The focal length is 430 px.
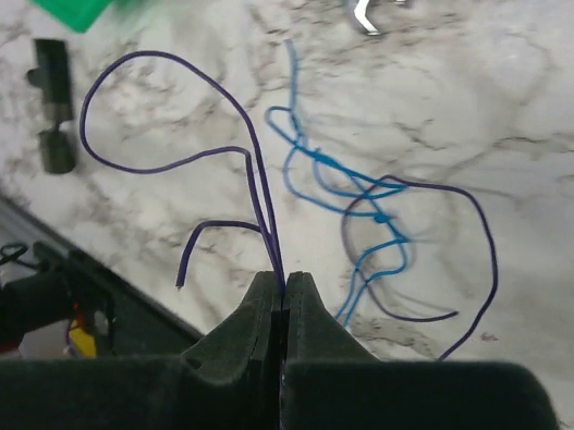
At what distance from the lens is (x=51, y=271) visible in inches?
20.50

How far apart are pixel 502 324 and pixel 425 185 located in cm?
7.3

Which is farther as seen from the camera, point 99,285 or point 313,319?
point 99,285

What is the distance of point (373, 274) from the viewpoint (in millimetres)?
232

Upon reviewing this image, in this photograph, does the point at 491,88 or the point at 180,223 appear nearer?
the point at 491,88

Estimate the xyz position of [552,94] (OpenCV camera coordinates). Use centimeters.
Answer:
(10.2, -4.6, 15.8)

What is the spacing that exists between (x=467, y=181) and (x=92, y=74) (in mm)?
347

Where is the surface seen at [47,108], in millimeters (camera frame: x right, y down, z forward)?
(-231, -103, 421)

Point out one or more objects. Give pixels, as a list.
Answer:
- dark purple wire (249, 167)
- blue wire (325, 167)

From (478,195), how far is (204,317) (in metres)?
0.247

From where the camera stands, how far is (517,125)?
169mm

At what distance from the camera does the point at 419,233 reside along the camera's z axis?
208mm

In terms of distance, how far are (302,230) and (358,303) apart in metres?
0.055

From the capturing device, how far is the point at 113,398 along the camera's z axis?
32 millimetres

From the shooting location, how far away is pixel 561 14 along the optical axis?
5.97 inches

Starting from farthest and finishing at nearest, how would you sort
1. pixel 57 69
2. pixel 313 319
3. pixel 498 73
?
1. pixel 57 69
2. pixel 498 73
3. pixel 313 319

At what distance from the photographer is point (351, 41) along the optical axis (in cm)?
21.1

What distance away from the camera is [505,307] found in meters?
0.187
